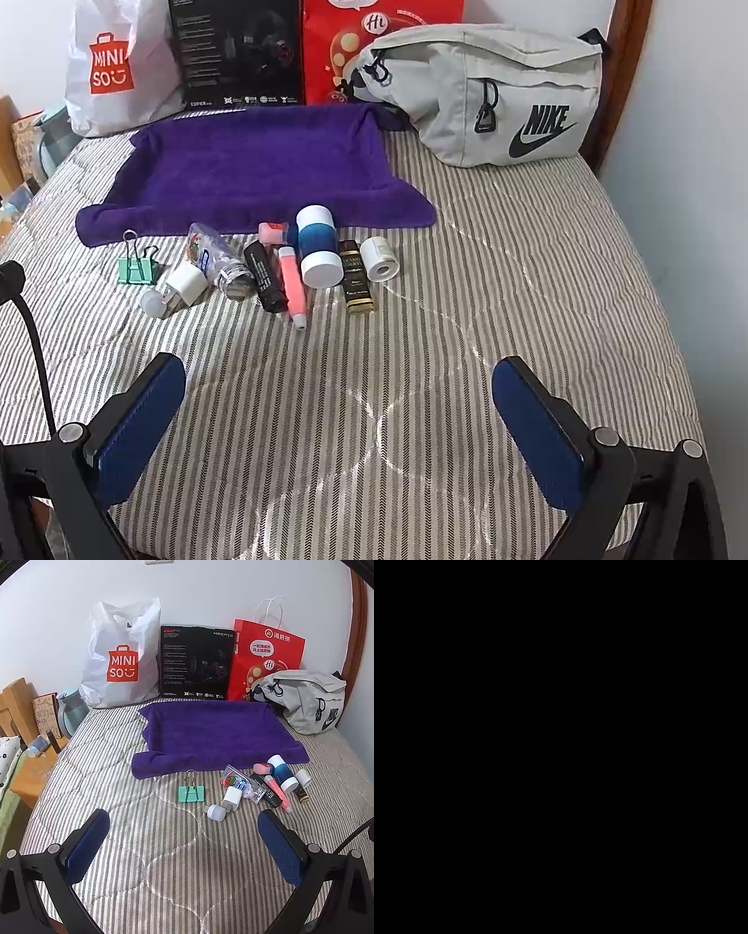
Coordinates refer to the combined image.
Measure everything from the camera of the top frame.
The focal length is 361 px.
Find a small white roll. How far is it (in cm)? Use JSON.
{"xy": [381, 259], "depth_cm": 30.8}
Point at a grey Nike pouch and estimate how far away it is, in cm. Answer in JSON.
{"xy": [485, 89], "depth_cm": 36.5}
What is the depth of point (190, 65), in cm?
49.9
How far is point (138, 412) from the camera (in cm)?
7.5
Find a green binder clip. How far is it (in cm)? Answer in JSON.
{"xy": [136, 268], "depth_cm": 31.9}
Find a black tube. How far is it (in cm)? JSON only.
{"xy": [266, 285], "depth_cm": 30.7}
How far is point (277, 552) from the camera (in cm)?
17.4
